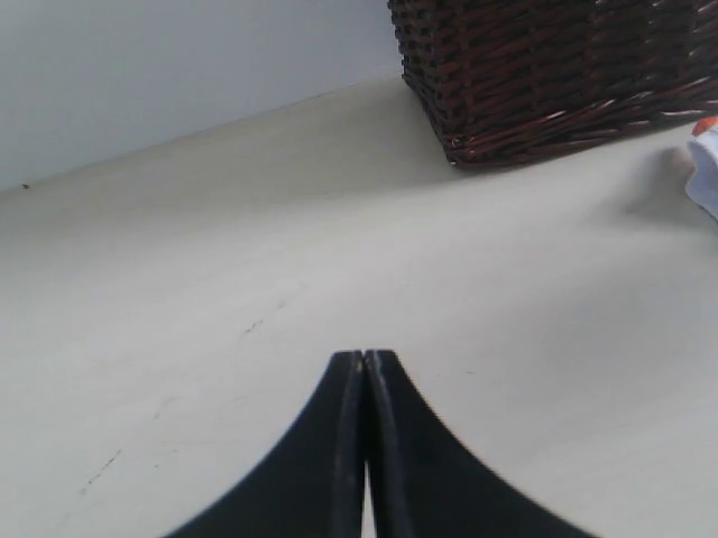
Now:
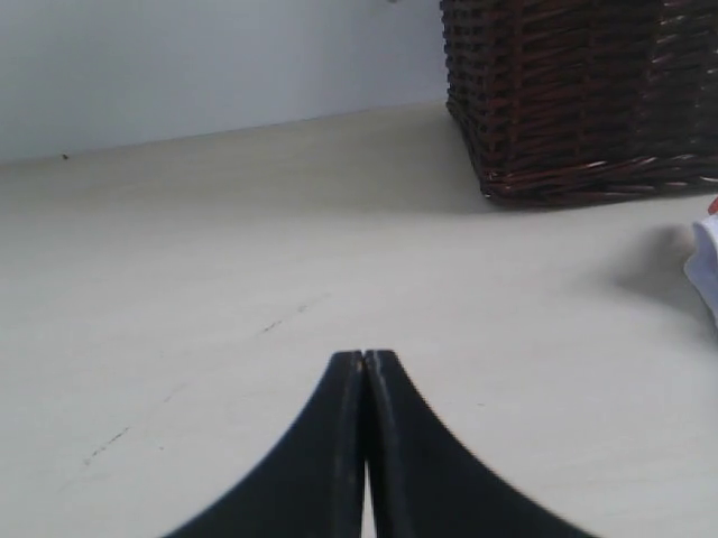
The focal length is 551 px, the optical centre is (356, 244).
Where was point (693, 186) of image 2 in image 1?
[657, 122]
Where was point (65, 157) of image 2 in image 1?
[26, 187]
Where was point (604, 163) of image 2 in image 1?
[563, 112]
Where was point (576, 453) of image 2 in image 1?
[567, 407]
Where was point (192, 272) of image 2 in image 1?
[167, 285]
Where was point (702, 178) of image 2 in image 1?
[663, 113]
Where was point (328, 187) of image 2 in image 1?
[294, 178]
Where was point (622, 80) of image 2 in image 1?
[568, 26]
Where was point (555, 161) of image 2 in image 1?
[515, 118]
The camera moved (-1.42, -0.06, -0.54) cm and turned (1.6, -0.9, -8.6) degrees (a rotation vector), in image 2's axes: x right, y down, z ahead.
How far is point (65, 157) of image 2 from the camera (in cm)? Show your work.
In image 1: (26, 187)
Lens distortion: small
With the camera's turn undone = (26, 187) rotated by (-1.6, 0.9, 8.6) degrees = (50, 156)
Disparity in x = 50 − 65 = -15 px
Pixels from centre = 50 − 356 = -306 px
Depth = (focal length × move right − pixels from centre × move ahead) ÷ disparity = (551 × (-1.42) − (-306) × (-0.54)) ÷ (-15) = (-782.42 − 165.24) ÷ (-15) = -947.66 ÷ (-15) = 63.2 cm
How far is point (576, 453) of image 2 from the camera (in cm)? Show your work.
In image 1: (567, 407)
Lens distortion: small
With the camera's turn undone = (567, 407) rotated by (-1.6, 0.9, 8.6) degrees = (551, 456)
Disparity in x = 551 − 576 = -25 px
Pixels from centre = 551 − 356 = 195 px
Depth = (focal length × move right − pixels from centre × move ahead) ÷ disparity = (551 × (-1.42) − 195 × (-0.54)) ÷ (-25) = (-782.42 − (-105.3)) ÷ (-25) = -677.12 ÷ (-25) = 27.1 cm
